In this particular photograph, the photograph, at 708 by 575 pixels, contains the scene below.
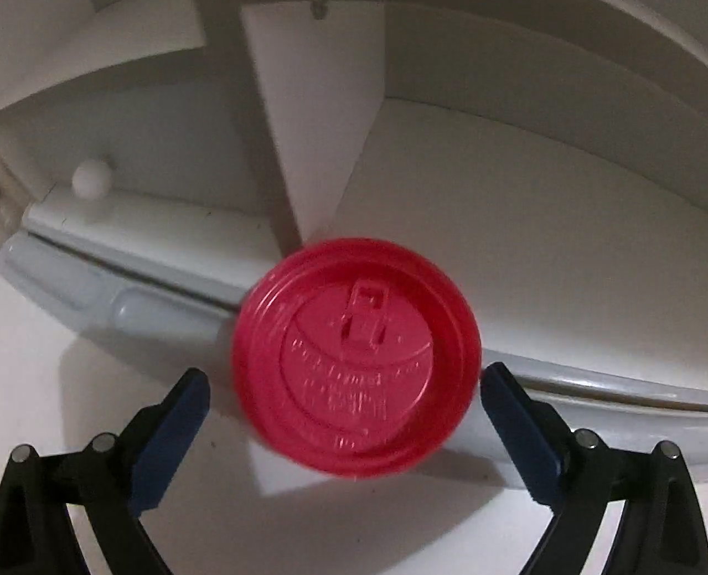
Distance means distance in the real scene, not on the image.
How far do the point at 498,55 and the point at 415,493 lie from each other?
0.759 ft

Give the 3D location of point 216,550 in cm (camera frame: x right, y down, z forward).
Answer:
(-5.5, 10.7, 9.8)

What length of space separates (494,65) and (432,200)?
10.3cm

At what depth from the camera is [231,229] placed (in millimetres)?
161

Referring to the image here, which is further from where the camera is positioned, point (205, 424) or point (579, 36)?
point (205, 424)

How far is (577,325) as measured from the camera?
0.441 ft

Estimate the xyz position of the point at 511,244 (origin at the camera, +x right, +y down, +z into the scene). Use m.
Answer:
(0.078, -0.021, 0.154)

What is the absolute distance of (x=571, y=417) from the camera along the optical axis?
0.389ft

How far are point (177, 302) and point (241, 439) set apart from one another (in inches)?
2.82

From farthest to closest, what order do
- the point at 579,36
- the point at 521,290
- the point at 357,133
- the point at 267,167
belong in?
1. the point at 357,133
2. the point at 521,290
3. the point at 267,167
4. the point at 579,36

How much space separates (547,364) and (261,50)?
0.15 meters

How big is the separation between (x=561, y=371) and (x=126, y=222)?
24.3 centimetres

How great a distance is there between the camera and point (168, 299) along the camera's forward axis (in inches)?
5.86

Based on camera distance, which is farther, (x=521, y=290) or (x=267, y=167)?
(x=521, y=290)

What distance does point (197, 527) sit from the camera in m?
0.10

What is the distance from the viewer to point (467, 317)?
0.380 ft

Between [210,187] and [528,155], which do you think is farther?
[528,155]

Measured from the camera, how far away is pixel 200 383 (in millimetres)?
101

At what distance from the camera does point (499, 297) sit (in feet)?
0.47

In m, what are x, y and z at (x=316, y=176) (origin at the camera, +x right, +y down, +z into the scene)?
(-0.015, -0.046, 0.134)

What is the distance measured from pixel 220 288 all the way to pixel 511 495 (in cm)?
15.6

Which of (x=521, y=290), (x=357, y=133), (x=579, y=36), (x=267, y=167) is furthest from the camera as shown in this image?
(x=357, y=133)

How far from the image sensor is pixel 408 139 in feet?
0.62
